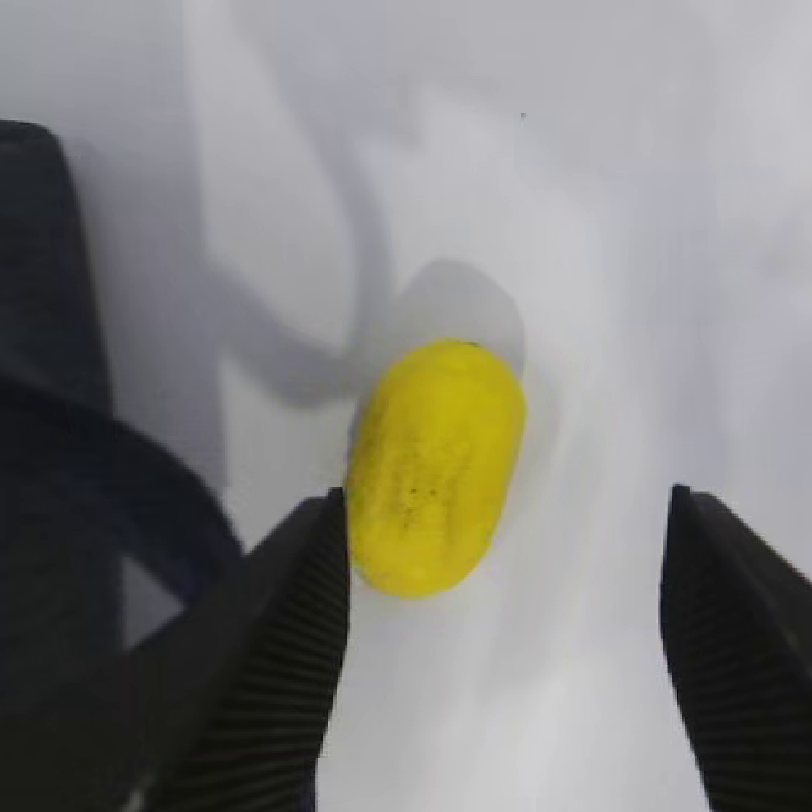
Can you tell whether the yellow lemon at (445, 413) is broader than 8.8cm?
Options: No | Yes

No

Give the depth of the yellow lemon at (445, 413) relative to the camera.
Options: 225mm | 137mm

225mm

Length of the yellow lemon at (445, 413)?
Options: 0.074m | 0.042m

0.074m

